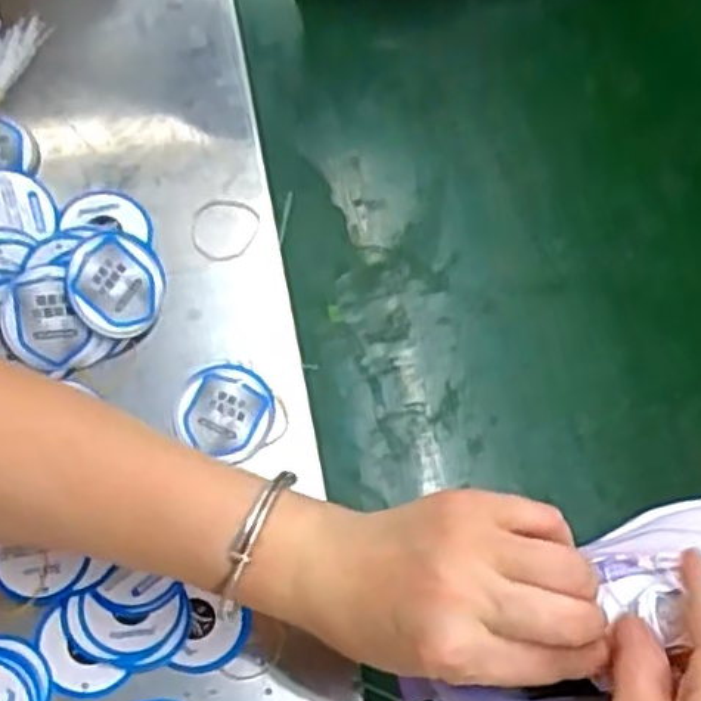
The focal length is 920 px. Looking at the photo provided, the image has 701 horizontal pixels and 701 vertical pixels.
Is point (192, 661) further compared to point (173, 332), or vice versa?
point (173, 332)

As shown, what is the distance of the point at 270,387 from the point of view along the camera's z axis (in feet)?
1.55

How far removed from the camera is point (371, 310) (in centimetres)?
52.7

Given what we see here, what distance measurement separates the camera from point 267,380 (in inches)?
18.71

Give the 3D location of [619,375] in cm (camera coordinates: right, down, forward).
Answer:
(15.0, 1.7, 52.9)

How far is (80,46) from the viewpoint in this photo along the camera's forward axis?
0.55 metres

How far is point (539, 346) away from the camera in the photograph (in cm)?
52.8

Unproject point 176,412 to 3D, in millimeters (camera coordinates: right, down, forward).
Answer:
(-87, 33, 459)

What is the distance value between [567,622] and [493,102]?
35.2 centimetres

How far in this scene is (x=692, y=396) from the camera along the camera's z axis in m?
0.53

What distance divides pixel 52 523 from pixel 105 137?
25.2 cm

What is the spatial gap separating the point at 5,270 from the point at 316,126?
0.664 feet

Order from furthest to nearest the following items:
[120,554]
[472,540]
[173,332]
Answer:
[173,332]
[120,554]
[472,540]

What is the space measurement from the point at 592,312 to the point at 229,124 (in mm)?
226

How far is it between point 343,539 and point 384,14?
0.38 metres

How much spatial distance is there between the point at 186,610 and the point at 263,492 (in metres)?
0.09

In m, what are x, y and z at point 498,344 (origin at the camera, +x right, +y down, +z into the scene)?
(0.082, 0.000, 0.527)

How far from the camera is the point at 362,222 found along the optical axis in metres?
0.55

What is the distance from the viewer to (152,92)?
538 mm

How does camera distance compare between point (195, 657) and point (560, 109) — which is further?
point (560, 109)

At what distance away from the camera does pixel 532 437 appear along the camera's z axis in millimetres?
507

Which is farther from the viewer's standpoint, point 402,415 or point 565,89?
point 565,89

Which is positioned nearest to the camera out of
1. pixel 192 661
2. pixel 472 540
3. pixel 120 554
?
pixel 472 540
